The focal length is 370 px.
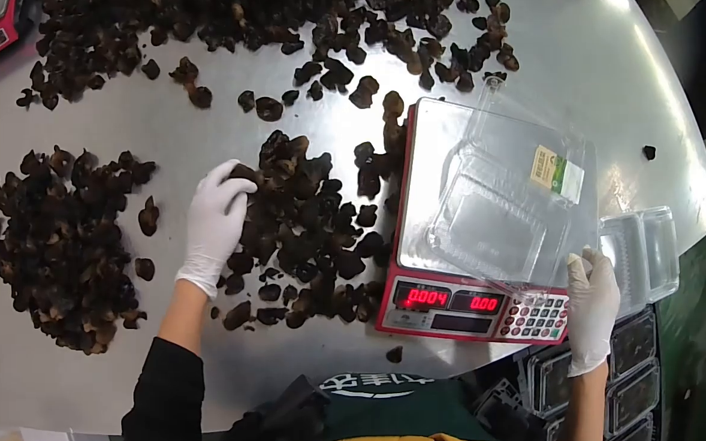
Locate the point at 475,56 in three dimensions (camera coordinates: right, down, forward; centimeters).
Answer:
(22.2, -28.7, 58.4)

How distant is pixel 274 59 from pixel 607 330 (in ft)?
2.057

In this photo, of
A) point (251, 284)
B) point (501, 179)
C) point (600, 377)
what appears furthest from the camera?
point (251, 284)

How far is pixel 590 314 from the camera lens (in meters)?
0.316

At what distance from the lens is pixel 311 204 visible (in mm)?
513

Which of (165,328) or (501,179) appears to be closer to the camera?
(165,328)

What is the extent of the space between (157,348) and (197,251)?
12.5 centimetres

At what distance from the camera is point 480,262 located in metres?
0.429

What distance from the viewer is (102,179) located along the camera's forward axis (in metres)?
0.493

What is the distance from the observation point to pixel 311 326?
506 millimetres

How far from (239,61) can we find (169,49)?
0.494 ft

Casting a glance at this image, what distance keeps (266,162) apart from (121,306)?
31.9 centimetres

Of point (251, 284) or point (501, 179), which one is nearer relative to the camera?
point (501, 179)

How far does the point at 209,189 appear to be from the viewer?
41.1cm

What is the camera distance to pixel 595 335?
1.044 ft

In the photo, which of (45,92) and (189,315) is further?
(45,92)

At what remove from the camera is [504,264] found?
0.432 meters

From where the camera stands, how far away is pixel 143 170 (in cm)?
51.0

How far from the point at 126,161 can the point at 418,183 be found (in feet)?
1.505

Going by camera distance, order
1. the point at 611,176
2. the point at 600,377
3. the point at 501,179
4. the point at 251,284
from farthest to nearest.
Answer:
1. the point at 611,176
2. the point at 251,284
3. the point at 501,179
4. the point at 600,377

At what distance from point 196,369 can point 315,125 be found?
38.8 cm

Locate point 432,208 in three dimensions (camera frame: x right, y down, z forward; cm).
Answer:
(9.5, -1.4, 43.5)

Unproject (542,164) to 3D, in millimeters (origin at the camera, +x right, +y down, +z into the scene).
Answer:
(264, -74, 460)
